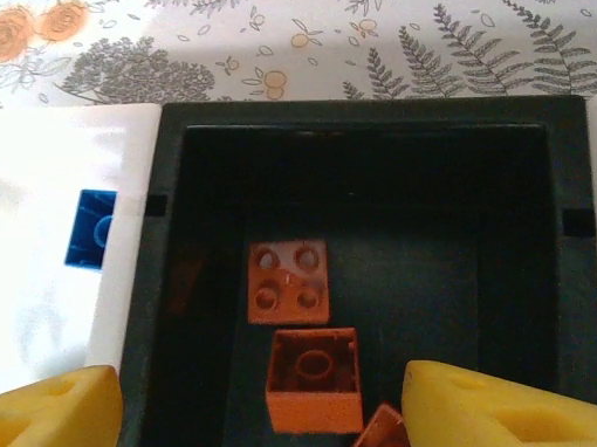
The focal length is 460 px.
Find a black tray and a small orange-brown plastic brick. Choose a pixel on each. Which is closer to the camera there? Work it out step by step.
Black tray: pixel (448, 207), depth ≈ 18.8 cm
Small orange-brown plastic brick: pixel (314, 393), depth ≈ 15.2 cm
Comparison: 15.2 < 18.8
Closer: small orange-brown plastic brick
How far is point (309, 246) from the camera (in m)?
0.177
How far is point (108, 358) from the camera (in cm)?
13.0
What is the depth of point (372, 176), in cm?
16.2
